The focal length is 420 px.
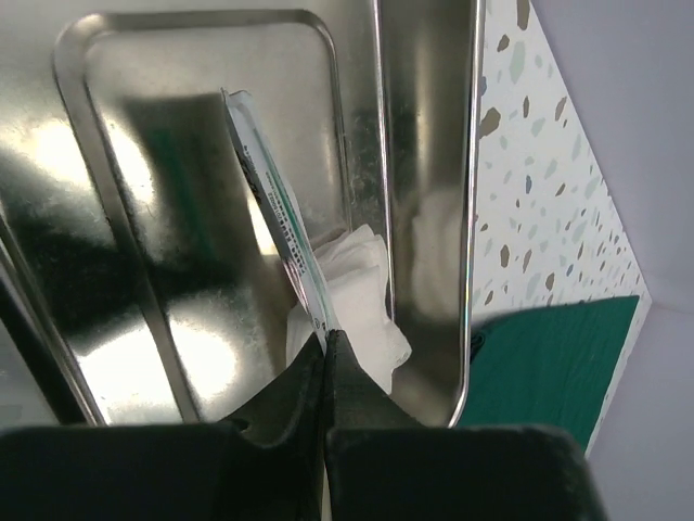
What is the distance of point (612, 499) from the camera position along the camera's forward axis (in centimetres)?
82.8

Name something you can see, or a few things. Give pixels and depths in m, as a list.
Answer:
- tray [434,217]: 0.192 m
- thin flat packet [277,207]: 0.119 m

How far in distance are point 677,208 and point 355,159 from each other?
420mm

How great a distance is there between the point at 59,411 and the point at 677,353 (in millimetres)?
1022

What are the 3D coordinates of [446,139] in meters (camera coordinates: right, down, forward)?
(0.038, -0.051, 0.172)

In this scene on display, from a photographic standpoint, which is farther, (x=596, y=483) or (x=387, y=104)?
(x=596, y=483)

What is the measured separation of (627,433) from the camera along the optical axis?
0.84m

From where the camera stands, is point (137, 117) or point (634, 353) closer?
point (137, 117)

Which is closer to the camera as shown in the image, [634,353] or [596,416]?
[596,416]

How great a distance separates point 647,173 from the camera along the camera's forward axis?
390 millimetres

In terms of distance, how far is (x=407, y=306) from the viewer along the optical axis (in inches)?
8.95

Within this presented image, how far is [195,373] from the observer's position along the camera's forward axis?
0.517 ft

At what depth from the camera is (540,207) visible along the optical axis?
33.8 centimetres

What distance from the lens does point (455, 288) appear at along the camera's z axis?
0.650 ft

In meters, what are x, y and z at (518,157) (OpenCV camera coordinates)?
(0.114, -0.073, 0.290)

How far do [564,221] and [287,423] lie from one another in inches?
14.85

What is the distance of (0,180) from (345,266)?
0.377 feet

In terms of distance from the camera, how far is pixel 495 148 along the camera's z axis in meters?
0.27
